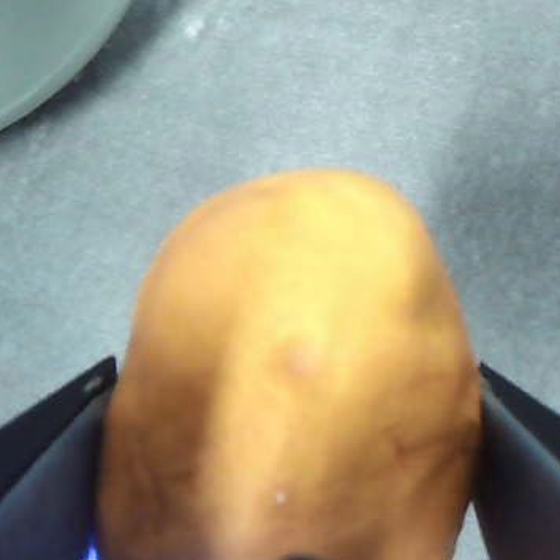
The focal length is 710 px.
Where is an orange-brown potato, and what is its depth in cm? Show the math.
Pixel: (295, 302)
Endpoints: (289, 171), (289, 557)
Span in pixels = 557 − 171 = 386 px
Real span ≈ 5.5 cm
Depth = focal length × real span / span in pixels = 710 × 5.5 / 386 = 10.1 cm
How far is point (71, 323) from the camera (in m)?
0.29
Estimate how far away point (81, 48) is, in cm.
27.1
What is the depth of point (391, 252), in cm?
10.1
